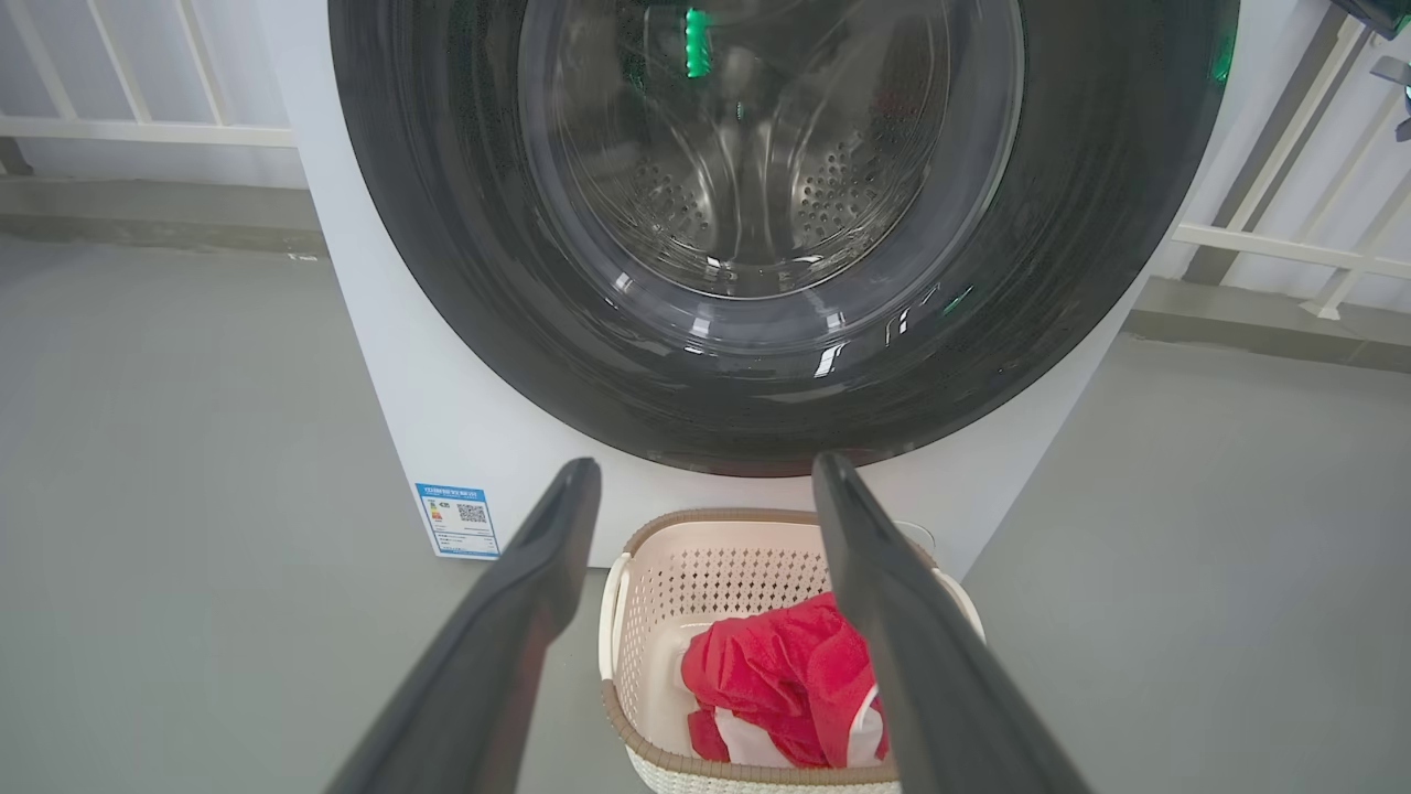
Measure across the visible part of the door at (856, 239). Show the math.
Physical span ~ 47.7 cm
Edge pixels: (390, 239), (1161, 239)
Span in pixels = 1161 - 390 = 771 px
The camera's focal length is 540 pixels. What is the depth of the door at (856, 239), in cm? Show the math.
Depth = focal length * physical span / span in pixels = 540 * 47.7 / 771 = 33.4 cm
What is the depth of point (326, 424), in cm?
70.0
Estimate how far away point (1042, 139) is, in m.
0.325
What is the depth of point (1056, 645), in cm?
62.0
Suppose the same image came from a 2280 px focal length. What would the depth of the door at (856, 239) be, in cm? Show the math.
Depth = focal length * physical span / span in pixels = 2280 * 47.7 / 771 = 141.1 cm
